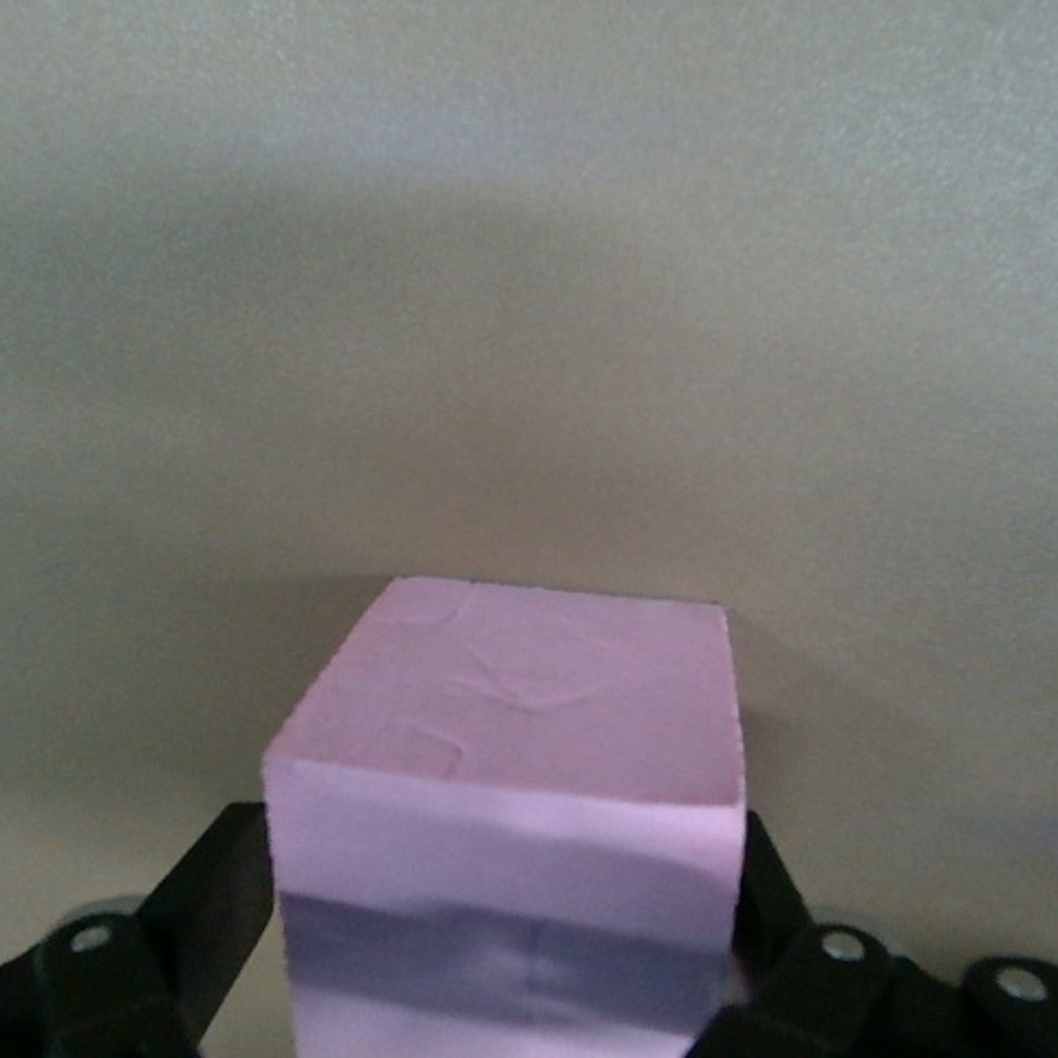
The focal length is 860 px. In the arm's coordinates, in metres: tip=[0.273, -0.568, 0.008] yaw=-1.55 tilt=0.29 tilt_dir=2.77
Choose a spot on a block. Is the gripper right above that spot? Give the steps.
Block: at (508, 781)
Where the gripper would land: (506, 807)
Error right in the image: about 0.012 m
Error up in the image: about 0.052 m
Image right, in the arm's axes = (cos(yaw), sin(yaw)) = (cos(-1.55), sin(-1.55)) = (0.021, -1.000)
Image up, in the arm's axes = (-sin(yaw), cos(yaw)) = (1.000, 0.021)
Move = error right * image right + error up * image up = 0.012 * (0.021, -1.000) + 0.052 * (1.000, 0.021) = (0.052, -0.011) m
New position = tip + move = (0.273, -0.568) + (0.052, -0.011) = (0.325, -0.579) m
Length of the move = sqrt(0.052^2 + (-0.011)^2) = 0.053 m
Lined up (within 0.02 m)? 0.053 >= 0.02, so no
